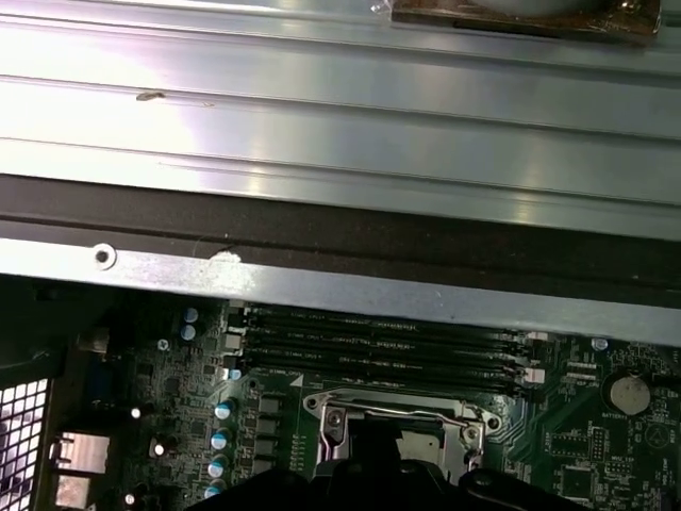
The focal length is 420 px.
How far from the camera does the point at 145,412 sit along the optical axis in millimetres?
214

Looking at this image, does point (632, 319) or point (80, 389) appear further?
point (80, 389)

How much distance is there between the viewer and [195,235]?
0.076 metres

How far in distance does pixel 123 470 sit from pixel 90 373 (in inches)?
2.15

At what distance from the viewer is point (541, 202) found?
0.821ft

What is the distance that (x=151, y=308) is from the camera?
22.5 centimetres

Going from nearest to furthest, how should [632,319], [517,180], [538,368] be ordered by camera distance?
[632,319] < [538,368] < [517,180]

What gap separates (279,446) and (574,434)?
0.502 ft

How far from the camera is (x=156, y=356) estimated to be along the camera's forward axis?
22.3 cm

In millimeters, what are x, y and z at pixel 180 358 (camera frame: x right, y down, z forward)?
(-85, 52, 223)

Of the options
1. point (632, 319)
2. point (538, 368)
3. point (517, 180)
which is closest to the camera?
point (632, 319)

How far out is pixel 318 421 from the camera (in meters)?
0.218

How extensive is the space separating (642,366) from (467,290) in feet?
0.665

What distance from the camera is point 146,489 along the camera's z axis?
0.707ft

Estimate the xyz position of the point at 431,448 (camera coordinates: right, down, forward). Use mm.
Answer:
(45, 93, 208)

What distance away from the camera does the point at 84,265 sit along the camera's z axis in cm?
7.7

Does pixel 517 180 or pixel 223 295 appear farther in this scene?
pixel 517 180

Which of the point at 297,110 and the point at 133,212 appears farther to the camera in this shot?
the point at 297,110

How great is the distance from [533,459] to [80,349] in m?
0.232

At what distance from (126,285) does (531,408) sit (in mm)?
210

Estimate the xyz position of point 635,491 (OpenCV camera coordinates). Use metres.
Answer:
(0.151, 0.118, 0.213)

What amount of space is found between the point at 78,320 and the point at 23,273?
10.0cm

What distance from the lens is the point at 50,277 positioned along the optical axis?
7.7cm
